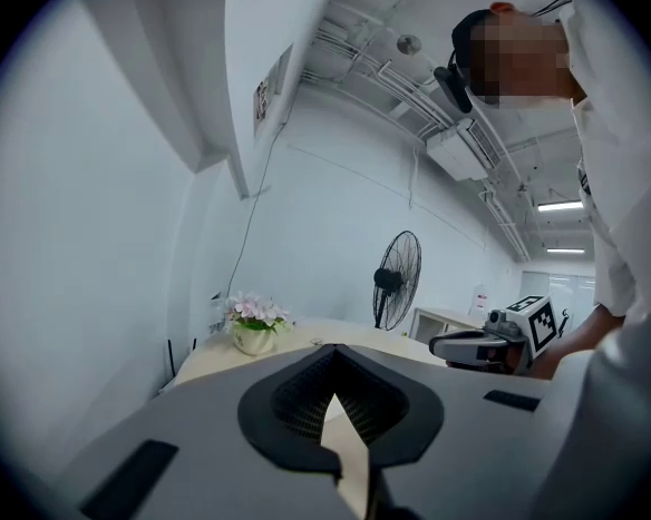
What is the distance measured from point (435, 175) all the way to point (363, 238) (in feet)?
5.32

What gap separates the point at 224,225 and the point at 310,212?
771 millimetres

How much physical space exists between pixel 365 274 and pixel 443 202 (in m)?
1.71

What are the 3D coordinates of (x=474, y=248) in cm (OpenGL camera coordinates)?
(268.6, 20.2, -239.6)

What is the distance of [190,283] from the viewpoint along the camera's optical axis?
24.01 inches

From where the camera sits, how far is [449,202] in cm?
212.8

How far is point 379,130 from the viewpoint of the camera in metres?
1.70

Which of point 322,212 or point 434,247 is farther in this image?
point 434,247

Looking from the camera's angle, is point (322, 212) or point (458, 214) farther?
point (458, 214)

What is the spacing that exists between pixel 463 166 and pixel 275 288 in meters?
2.77

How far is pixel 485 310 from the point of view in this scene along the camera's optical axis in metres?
2.36

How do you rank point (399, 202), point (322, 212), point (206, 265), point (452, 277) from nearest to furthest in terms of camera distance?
point (206, 265)
point (322, 212)
point (399, 202)
point (452, 277)

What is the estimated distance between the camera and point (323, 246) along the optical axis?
5.084ft

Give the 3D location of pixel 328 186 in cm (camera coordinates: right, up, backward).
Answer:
(2.2, 70.8, -153.4)

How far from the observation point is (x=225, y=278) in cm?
119.5

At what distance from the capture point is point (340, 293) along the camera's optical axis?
5.330 feet

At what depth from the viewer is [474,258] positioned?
2413 mm

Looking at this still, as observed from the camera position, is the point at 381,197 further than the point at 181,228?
Yes

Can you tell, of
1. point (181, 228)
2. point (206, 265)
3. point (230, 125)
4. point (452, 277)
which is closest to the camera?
point (230, 125)

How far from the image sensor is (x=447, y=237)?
213.5cm

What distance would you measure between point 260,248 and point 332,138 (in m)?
1.33

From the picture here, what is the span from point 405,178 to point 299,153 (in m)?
1.31

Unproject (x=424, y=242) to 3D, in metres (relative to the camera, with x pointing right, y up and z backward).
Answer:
(1.289, 0.235, -1.982)
